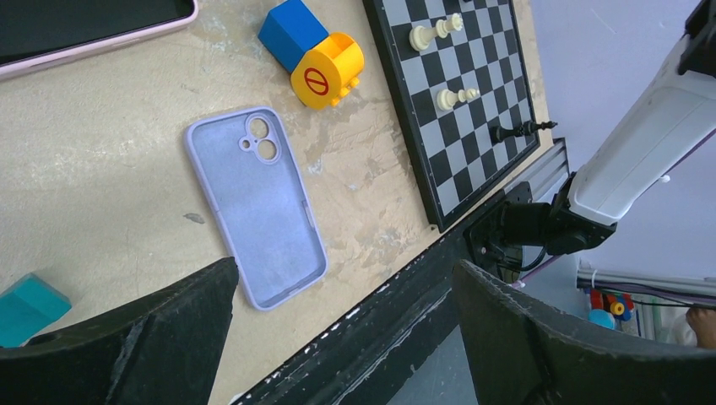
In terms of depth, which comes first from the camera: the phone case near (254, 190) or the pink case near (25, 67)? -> The pink case
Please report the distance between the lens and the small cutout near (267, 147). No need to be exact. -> 0.29 meters
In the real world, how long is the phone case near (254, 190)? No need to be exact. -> 0.15 meters
